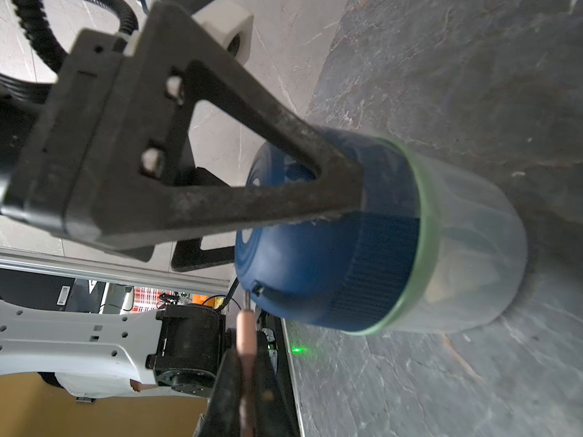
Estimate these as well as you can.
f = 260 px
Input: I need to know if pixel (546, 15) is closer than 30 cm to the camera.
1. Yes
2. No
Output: 1.
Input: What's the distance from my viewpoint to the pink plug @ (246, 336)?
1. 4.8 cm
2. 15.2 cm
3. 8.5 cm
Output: 3.
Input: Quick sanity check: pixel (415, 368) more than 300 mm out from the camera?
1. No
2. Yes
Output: 1.
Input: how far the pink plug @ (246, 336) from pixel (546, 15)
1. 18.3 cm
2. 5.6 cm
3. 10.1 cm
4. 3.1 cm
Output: 1.
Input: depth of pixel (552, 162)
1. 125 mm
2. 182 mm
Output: 1.
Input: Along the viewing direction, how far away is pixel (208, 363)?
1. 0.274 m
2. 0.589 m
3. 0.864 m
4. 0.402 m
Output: 1.
